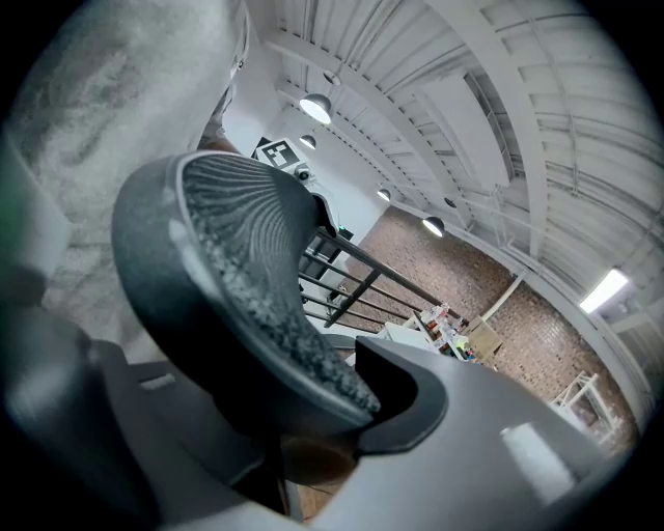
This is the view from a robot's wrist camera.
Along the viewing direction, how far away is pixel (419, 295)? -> about 1.52 metres
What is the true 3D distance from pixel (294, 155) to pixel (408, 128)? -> about 2.77 metres
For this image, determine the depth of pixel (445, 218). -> about 3.85 metres
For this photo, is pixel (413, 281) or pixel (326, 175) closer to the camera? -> pixel (413, 281)
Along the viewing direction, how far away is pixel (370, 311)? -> about 4.90 metres
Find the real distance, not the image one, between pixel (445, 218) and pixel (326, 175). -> about 4.03 metres
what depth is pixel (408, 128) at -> about 1.87 metres
